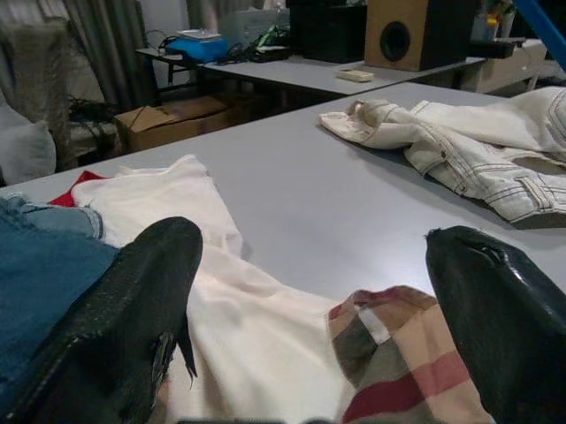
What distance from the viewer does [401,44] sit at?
1.023 meters

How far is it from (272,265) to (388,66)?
0.964 metres

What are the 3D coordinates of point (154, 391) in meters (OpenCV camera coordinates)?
(-0.028, 0.038, 0.075)

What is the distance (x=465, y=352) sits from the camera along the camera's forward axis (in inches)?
3.14

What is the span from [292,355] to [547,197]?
0.304m

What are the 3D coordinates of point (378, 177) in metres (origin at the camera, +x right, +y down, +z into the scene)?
(0.122, -0.045, 0.473)

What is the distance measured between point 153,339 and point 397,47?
114.7 centimetres

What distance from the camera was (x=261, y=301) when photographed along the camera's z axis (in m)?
0.262

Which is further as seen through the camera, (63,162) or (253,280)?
(63,162)

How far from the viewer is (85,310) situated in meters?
0.060

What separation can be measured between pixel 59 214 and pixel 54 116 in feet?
3.216

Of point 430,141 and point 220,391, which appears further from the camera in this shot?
point 430,141

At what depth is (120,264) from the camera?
0.072m

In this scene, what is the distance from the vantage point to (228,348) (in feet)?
0.702

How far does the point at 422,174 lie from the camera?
471 mm

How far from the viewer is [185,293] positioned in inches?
3.60

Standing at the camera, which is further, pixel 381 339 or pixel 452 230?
pixel 381 339
